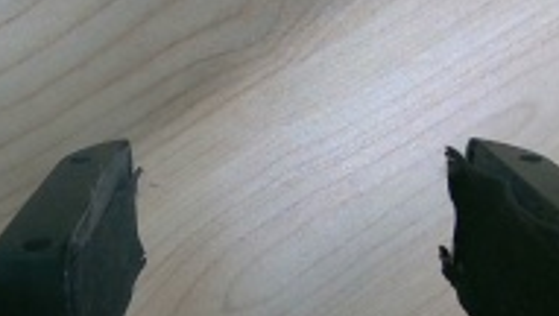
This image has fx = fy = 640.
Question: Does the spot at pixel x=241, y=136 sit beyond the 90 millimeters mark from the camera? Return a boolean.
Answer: true

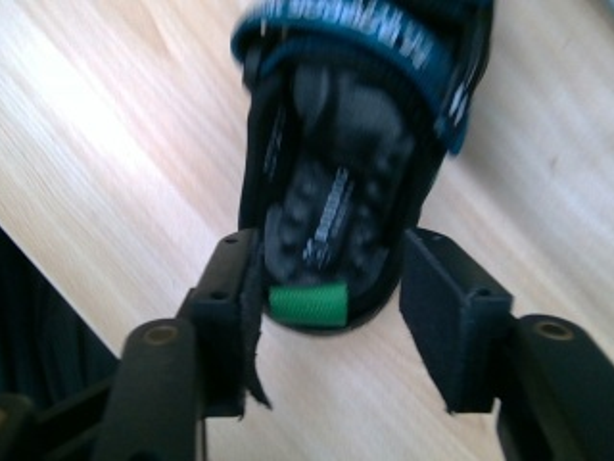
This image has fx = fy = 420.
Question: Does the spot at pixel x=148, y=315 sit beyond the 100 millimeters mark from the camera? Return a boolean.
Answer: true

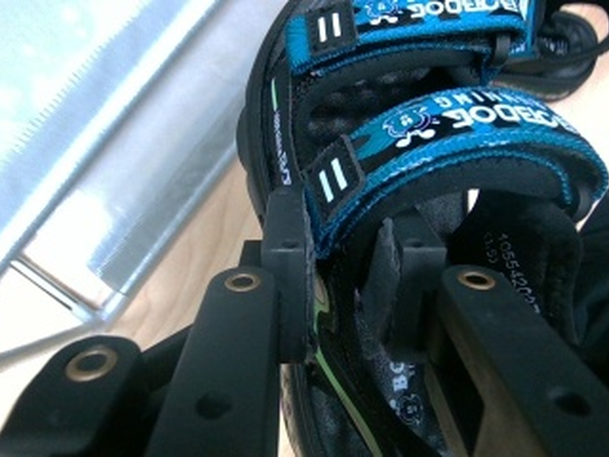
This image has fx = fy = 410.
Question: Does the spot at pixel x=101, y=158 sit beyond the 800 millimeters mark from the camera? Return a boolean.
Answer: false

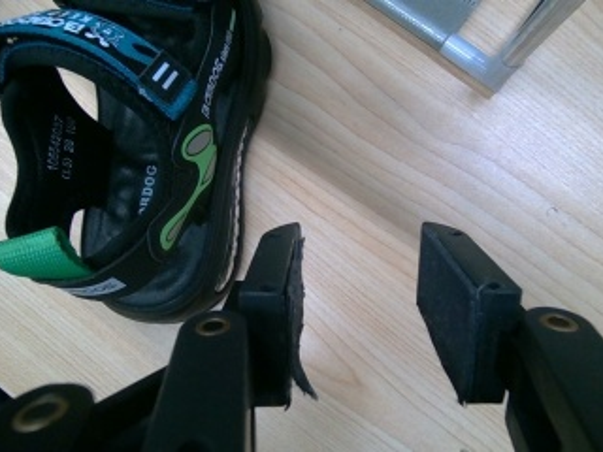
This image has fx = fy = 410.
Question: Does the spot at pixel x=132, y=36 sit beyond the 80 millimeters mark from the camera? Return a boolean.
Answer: true

